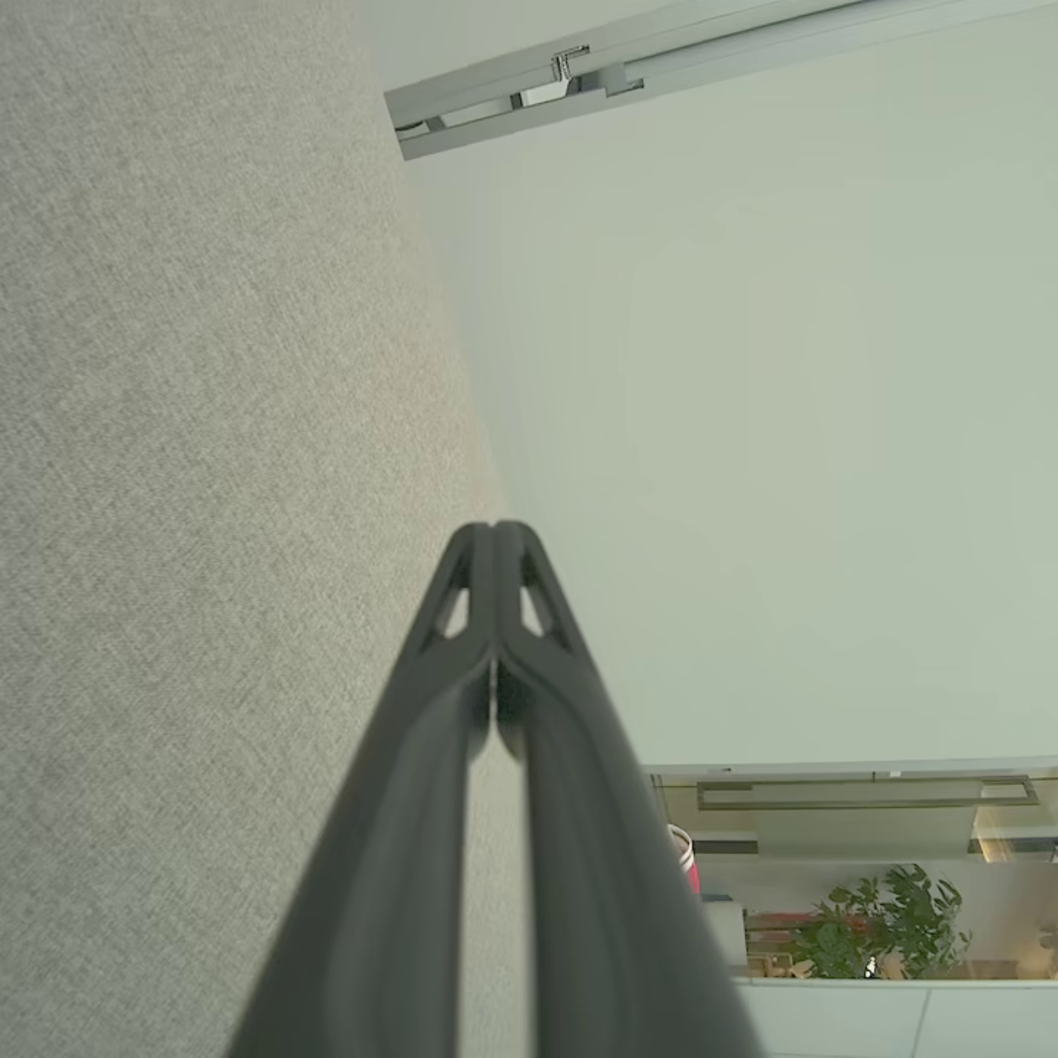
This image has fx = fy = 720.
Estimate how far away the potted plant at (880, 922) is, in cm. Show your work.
Actual size ≈ 67.2 cm
Opposite edges: (807, 922), (955, 922)
Size in the image = 955 − 807 = 148 px
Depth = focal length × actual size / size in the image = 720 × 67.2 / 148 = 326.9 cm
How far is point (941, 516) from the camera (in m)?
0.787
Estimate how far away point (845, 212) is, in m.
0.653
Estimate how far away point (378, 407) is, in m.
0.295
